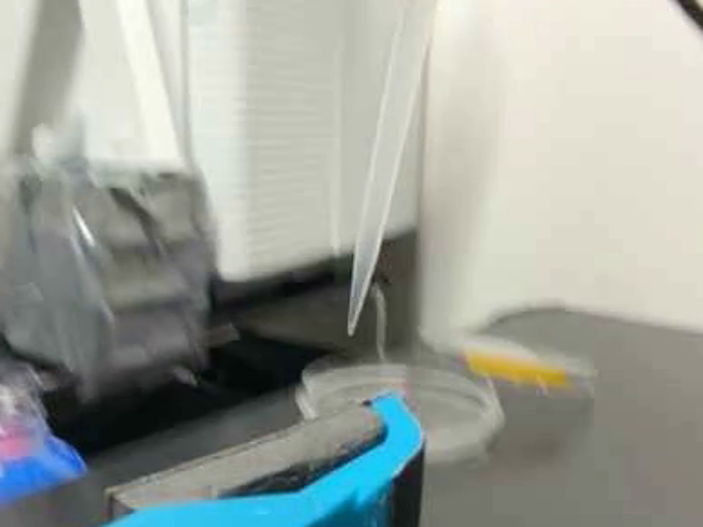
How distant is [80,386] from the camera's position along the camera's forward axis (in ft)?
1.444

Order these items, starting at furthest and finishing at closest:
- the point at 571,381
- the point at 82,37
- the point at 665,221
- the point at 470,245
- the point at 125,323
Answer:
the point at 470,245, the point at 665,221, the point at 82,37, the point at 125,323, the point at 571,381

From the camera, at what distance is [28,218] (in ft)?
1.487

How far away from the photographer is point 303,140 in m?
0.558

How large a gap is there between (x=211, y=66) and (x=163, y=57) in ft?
0.102

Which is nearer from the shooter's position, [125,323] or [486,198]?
[125,323]

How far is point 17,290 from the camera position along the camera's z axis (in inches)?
18.38

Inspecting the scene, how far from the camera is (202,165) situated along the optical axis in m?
0.502

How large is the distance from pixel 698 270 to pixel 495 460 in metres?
0.408

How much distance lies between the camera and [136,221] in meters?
0.443

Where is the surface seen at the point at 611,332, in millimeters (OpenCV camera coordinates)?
(179, 48, 559)

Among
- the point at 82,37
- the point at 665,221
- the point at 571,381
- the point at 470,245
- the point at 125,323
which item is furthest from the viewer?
the point at 470,245

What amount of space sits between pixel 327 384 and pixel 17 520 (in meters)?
0.169

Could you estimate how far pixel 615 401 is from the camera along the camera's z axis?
1.392ft

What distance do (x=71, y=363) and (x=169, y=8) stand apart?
0.728 ft

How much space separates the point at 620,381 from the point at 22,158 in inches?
15.88

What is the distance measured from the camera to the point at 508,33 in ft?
2.420

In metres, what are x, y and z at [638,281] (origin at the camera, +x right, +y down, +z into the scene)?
(0.247, 0.017, 0.705)

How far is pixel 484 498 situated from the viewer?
1.014 feet

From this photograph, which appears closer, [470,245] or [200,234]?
[200,234]

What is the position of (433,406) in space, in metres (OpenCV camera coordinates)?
(0.041, 0.072, 0.398)

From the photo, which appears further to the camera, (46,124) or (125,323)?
(46,124)

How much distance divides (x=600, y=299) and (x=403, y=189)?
8.04 inches
